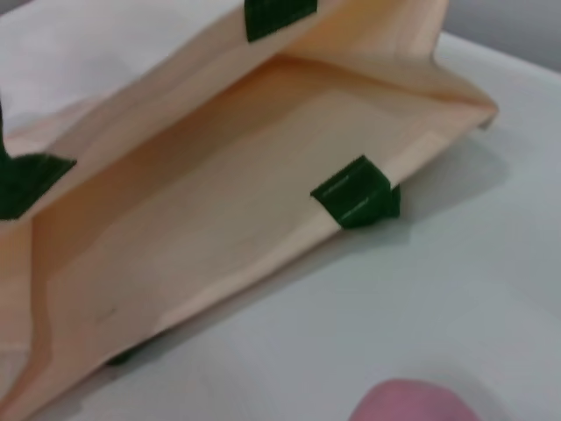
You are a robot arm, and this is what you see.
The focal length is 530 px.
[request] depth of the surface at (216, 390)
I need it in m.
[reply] 0.284m
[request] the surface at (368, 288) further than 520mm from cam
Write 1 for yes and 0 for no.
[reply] 0
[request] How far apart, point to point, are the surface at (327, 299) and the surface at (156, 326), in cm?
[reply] 10.1cm
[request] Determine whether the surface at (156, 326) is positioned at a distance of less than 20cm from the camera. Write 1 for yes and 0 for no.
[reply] 0
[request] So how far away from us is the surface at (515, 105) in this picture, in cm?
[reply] 38.4cm
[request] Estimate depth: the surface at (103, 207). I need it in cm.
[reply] 38.3cm
